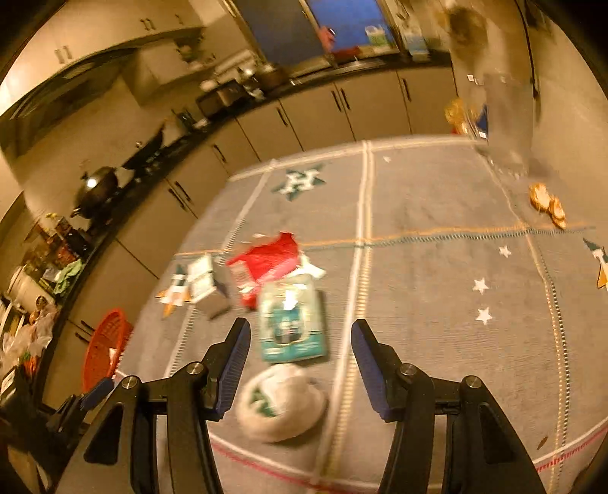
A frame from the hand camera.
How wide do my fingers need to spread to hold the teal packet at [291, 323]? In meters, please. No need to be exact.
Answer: 0.06 m
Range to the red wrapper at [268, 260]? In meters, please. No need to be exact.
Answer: 0.27 m
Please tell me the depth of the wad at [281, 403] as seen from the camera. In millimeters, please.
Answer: 124 mm
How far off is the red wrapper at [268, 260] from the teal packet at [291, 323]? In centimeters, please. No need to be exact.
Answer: 10 cm
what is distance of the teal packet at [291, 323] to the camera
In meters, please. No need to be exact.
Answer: 0.19 m
